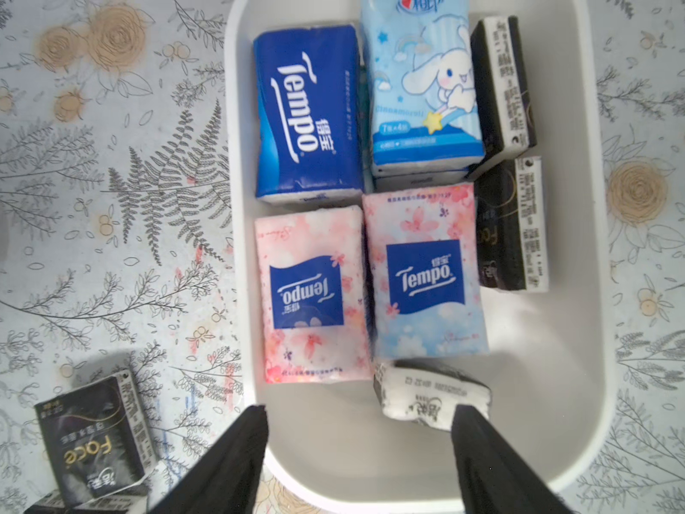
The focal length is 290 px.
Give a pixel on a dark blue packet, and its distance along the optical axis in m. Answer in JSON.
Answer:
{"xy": [308, 116], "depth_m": 0.131}

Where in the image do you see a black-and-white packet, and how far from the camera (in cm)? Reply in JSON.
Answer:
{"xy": [433, 394], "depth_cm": 12.3}

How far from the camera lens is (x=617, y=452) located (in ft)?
0.579

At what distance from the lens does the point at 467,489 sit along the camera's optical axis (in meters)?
0.083

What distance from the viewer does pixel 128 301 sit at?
20.5 cm

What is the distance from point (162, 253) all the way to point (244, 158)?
4.40 inches

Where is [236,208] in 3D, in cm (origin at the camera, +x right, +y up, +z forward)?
(-4.7, 2.0, 13.3)

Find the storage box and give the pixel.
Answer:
[576, 312]

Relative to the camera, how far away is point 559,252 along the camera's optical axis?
133mm

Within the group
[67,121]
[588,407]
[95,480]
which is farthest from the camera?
[67,121]

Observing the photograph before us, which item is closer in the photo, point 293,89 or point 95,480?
point 293,89

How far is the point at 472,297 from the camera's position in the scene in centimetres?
12.3

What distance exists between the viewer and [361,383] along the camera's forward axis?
187 mm

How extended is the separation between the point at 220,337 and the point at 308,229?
0.377 ft

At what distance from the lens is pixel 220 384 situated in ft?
0.654

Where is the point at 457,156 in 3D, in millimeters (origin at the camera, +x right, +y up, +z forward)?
(53, 43, 129)

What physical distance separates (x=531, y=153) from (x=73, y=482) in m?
0.312

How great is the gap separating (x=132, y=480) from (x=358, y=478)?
0.467ft

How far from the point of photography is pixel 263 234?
0.133 meters

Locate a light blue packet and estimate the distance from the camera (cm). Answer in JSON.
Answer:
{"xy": [424, 89], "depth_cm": 12.6}

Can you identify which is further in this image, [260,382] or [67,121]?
[67,121]
